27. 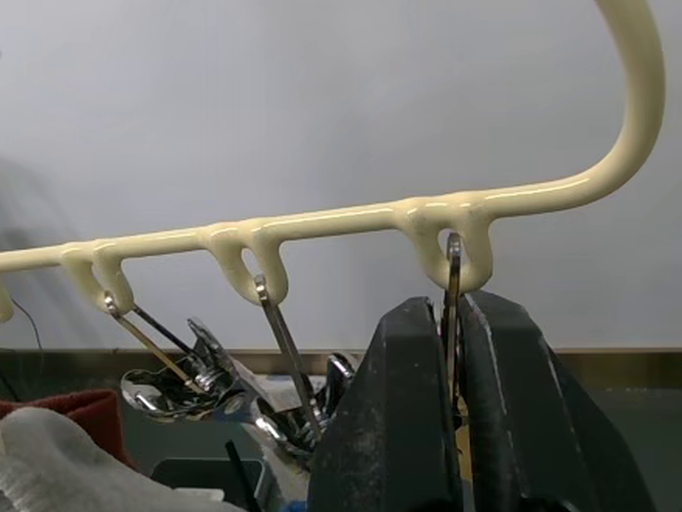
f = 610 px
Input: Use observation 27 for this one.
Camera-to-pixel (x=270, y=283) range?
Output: 15.5 centimeters or so.
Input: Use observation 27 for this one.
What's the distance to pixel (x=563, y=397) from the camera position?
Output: Around 6.9 centimeters.
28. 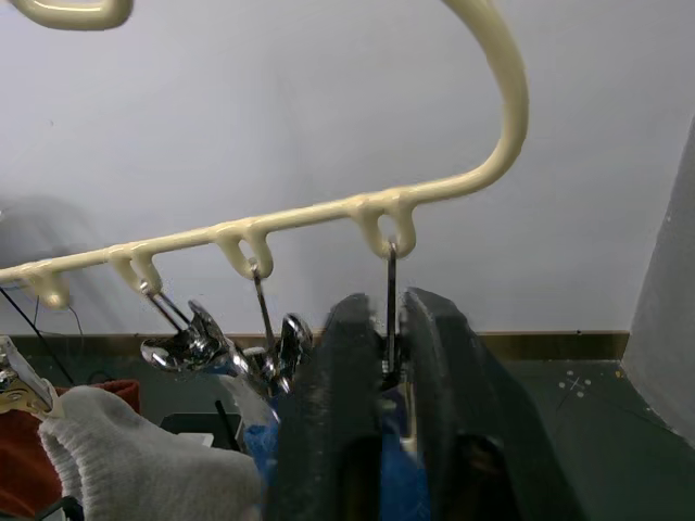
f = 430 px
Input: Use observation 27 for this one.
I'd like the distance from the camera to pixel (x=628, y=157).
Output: Depth: 10.2 centimeters.
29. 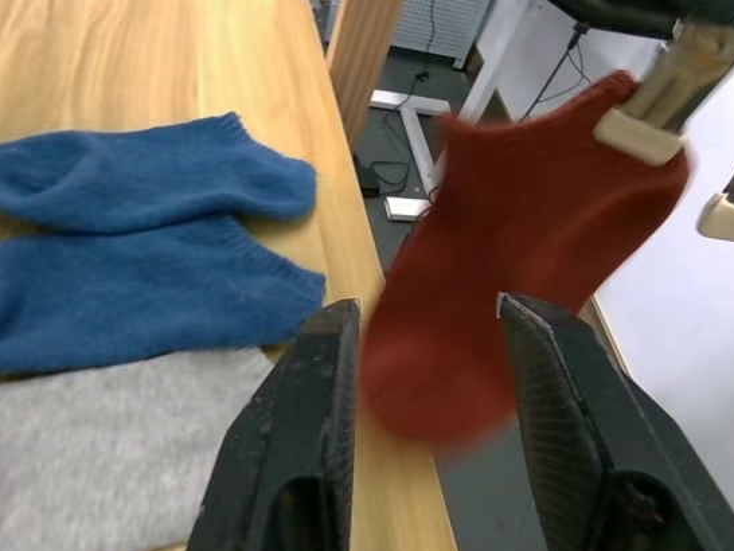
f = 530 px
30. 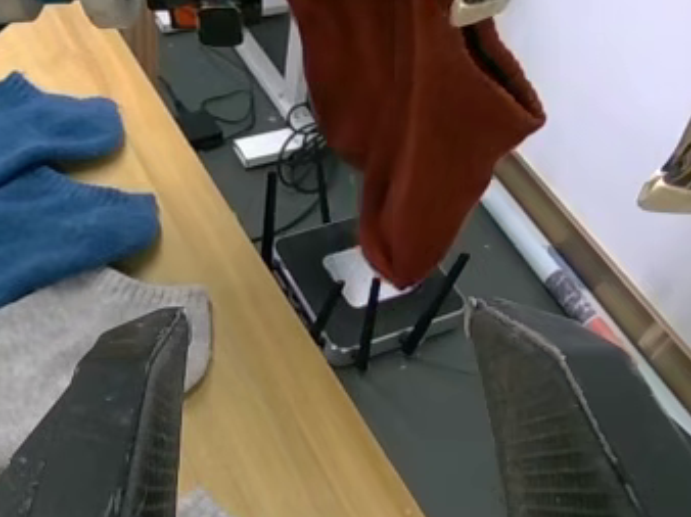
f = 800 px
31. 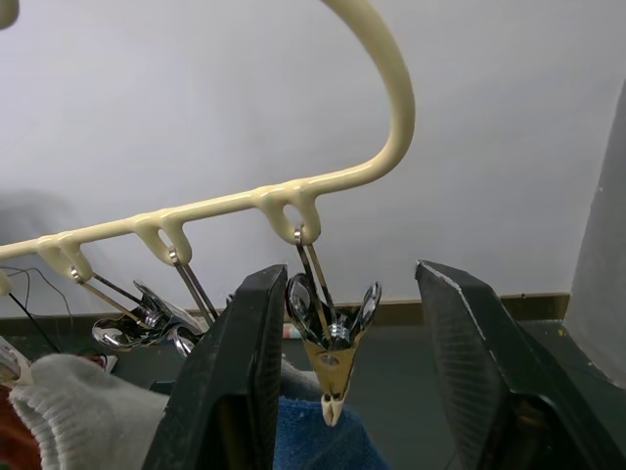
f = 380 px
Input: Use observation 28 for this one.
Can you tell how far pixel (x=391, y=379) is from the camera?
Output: It's about 8.5 centimeters away.
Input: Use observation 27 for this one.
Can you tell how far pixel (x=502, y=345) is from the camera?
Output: Its depth is about 7.7 centimeters.
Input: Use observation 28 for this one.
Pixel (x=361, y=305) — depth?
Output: I'd say 9.0 centimeters.
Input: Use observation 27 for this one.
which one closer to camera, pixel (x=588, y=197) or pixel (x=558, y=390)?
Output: The closer one is pixel (x=558, y=390).
